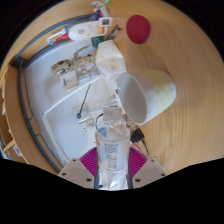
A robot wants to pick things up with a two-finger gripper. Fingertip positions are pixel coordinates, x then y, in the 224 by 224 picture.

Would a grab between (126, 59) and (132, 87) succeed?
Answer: No

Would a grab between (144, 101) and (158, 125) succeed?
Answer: Yes

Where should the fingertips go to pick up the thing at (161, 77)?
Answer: [[133, 67], [165, 111]]

